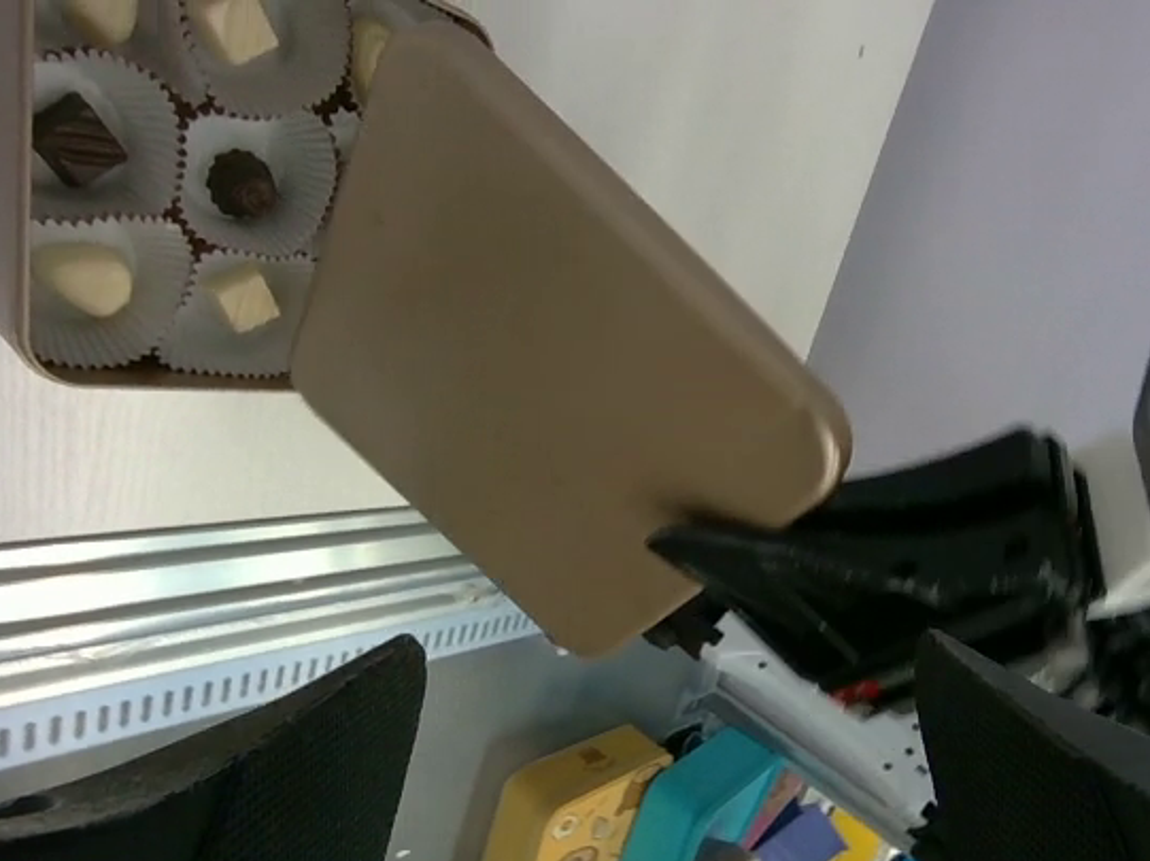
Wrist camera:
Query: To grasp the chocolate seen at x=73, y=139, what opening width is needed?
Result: 2.7 cm.
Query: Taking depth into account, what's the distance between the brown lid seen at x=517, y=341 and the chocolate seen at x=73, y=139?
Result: 21.1 cm.
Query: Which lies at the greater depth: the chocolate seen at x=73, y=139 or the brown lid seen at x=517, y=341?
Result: The chocolate.
